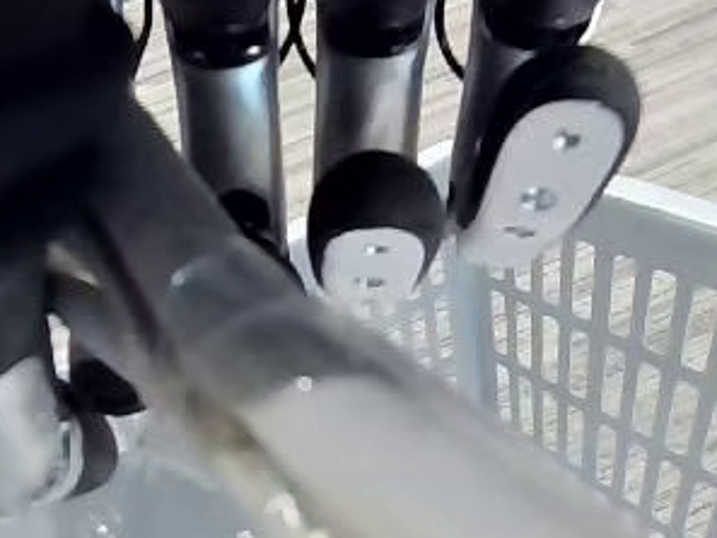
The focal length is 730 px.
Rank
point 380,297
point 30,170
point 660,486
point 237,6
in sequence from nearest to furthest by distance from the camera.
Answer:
point 30,170 < point 237,6 < point 380,297 < point 660,486

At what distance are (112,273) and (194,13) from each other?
0.119 feet

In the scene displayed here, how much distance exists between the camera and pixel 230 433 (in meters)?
0.07

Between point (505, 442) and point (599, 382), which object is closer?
point (505, 442)

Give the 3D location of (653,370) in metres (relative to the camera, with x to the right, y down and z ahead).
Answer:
(0.099, 0.036, 0.267)

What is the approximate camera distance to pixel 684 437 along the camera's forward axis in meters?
0.27

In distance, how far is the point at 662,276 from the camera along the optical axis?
246 millimetres

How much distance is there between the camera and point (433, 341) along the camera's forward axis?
1.038 feet

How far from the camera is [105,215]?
0.272 feet

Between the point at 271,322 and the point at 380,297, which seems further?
the point at 380,297

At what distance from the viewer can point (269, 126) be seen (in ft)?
0.37

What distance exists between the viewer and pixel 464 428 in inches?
2.87

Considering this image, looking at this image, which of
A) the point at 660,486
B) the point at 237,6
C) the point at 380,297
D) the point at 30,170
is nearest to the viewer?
the point at 30,170

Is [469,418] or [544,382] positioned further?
[544,382]

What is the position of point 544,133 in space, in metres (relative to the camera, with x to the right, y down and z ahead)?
(0.024, -0.018, 0.106)

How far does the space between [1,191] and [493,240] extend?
0.08 m

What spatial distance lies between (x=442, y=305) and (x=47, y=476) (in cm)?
23.2

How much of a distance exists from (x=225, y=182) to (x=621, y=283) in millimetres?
179

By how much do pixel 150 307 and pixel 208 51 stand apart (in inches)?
1.51

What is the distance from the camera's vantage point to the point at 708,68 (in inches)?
42.25

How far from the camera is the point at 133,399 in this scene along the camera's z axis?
0.366 ft

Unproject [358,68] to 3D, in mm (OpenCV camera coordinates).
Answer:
(-1, -29, 113)
